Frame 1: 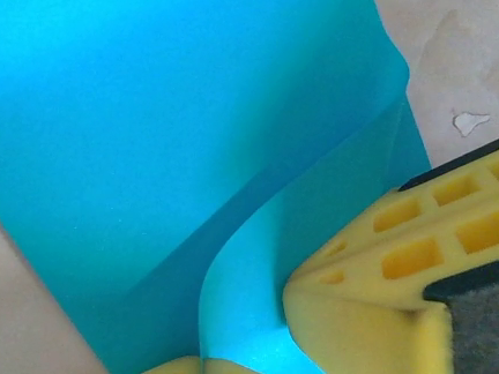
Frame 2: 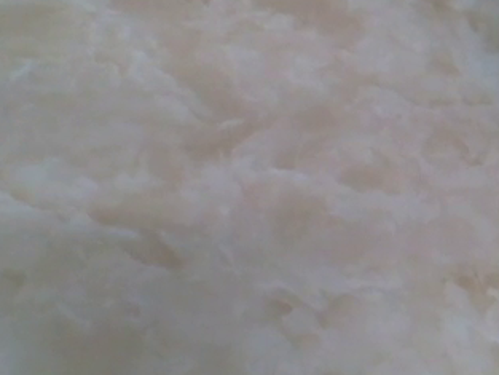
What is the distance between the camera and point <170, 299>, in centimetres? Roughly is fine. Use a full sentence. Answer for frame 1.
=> The estimated depth of point <170, 299> from the camera is 9 cm.
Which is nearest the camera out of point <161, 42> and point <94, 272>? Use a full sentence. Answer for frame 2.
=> The nearer to the camera, of point <161, 42> and point <94, 272>, is point <94, 272>.
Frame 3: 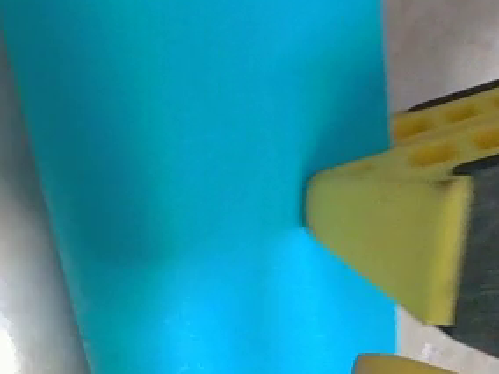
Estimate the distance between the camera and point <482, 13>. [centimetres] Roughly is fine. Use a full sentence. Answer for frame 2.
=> The distance from the camera to point <482, 13> comes out to 42 cm.
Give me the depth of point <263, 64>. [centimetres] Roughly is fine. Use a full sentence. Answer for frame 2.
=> Looking through the camera, point <263, 64> is about 37 cm away.
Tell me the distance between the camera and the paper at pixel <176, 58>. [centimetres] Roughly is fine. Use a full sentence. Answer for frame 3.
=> The distance between the lens and the paper at pixel <176, 58> is 12 cm.
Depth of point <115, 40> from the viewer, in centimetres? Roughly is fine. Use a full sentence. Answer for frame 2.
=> Point <115, 40> lies at roughly 37 cm from the camera.
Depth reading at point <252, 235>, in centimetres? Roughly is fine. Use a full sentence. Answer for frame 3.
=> Point <252, 235> lies at roughly 15 cm from the camera.
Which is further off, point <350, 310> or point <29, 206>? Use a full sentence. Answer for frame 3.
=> Comparing point <350, 310> with point <29, 206>, the object at greater depth is point <350, 310>.
